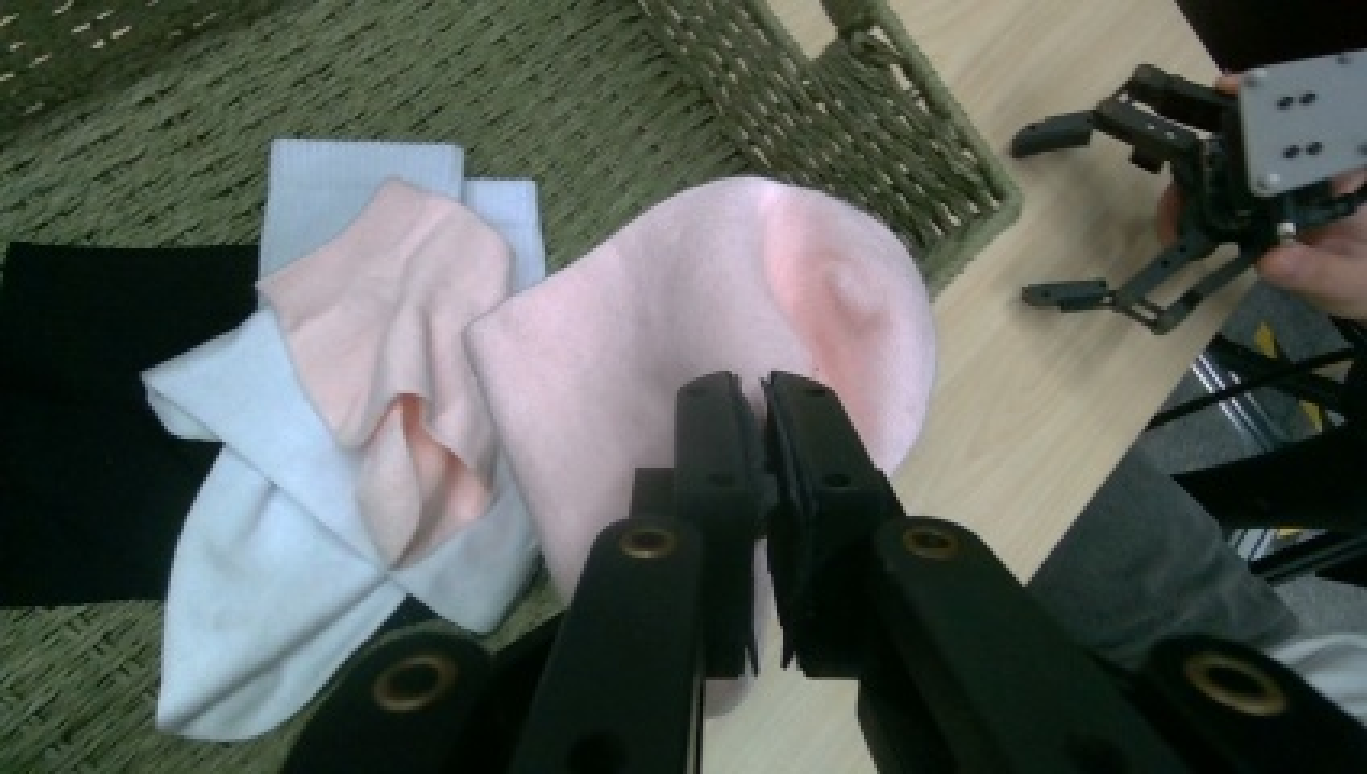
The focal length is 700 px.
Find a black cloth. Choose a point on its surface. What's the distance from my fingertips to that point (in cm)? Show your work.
Where the fingertips would meet: at (743, 433), depth ≈ 11.4 cm
Black cloth: at (108, 311), depth ≈ 23.9 cm
Ahead = object depth - fingertip depth = 23.9 - 11.4 = 12.5 cm
Right of the fingertips ≈ -20.8 cm
Down from the fingertips ≈ -3.4 cm
Total distance = √(ahead² + right² + down²) = √(12.5² + (-20.8)² + (-3.4)²) = 24.5 cm
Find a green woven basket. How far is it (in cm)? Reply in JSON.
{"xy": [623, 101], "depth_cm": 31.8}
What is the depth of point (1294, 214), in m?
0.304
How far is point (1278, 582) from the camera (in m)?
1.352
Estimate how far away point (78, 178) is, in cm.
24.7
